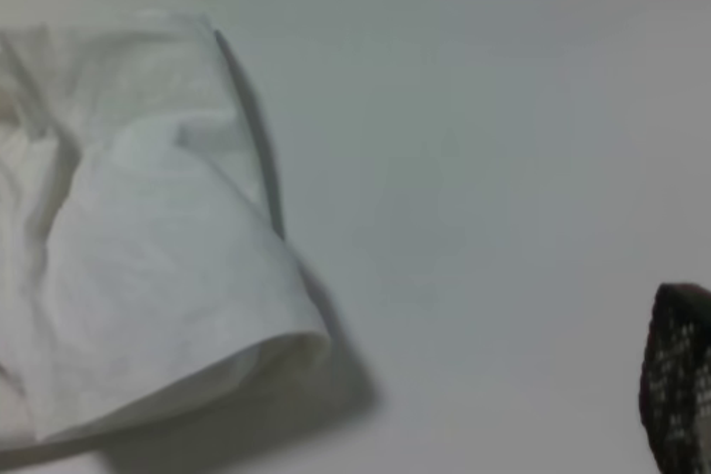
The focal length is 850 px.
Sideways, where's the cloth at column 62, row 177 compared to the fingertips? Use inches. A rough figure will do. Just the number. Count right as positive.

-4

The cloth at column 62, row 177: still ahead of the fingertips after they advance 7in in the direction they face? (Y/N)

Y.

